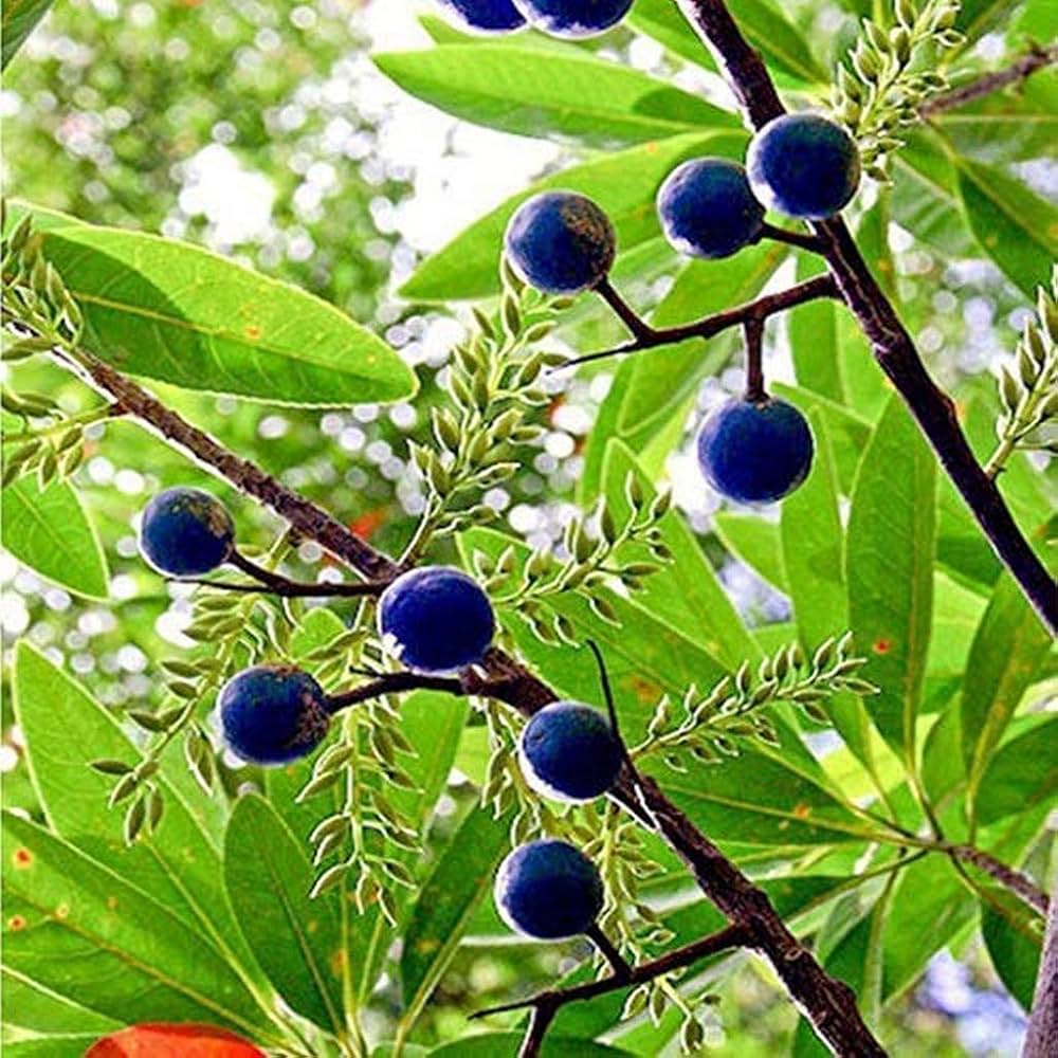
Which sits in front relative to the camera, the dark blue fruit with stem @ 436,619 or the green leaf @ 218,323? That would be the dark blue fruit with stem.
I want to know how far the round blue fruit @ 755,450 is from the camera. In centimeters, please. Close to 56.4 centimeters.
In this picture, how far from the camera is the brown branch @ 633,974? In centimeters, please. Estimated at 51.3 centimeters.
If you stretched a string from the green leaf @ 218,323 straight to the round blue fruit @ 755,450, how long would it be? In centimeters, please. I'd say 15.2 centimeters.
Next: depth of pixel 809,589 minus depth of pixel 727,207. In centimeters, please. Around 31.9 centimeters, I think.
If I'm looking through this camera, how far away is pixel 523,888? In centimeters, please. 51.9 centimeters, roughly.
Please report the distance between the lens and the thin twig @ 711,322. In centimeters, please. Roughly 52.5 centimeters from the viewpoint.
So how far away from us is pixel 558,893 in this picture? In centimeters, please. Close to 51.7 centimeters.
